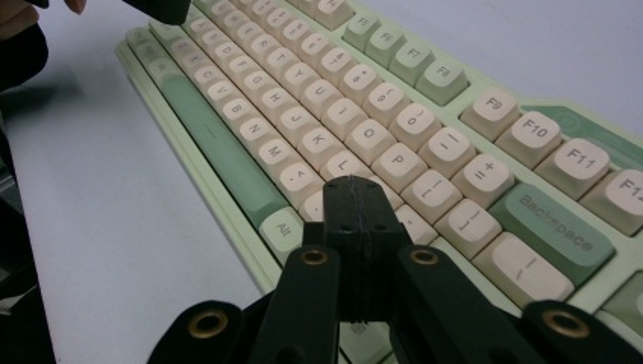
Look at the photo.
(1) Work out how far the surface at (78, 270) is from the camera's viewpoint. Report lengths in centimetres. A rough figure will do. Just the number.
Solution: 17
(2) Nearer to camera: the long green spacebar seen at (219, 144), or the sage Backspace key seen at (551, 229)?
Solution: sage Backspace key
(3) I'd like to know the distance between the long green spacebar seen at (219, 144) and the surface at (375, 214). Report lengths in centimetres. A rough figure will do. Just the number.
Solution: 11
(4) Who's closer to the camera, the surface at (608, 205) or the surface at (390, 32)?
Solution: surface at (608, 205)
